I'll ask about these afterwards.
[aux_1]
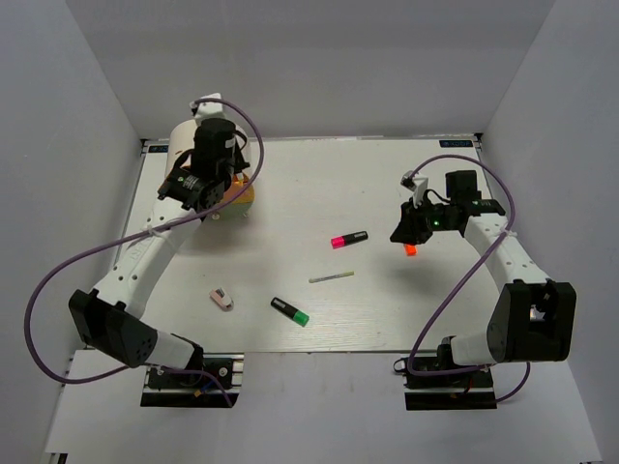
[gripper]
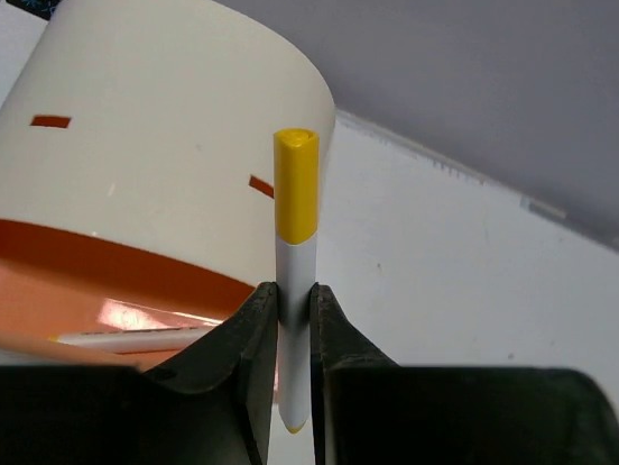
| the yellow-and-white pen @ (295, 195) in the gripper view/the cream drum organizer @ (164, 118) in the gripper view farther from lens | cream drum organizer |
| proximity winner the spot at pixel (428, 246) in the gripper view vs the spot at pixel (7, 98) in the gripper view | spot at pixel (7, 98) in the gripper view |
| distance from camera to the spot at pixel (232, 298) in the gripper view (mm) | 286 |
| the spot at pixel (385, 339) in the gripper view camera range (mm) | 504 |
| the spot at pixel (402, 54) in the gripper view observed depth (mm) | 507 |
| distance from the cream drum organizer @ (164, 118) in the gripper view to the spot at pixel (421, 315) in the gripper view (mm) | 397 |
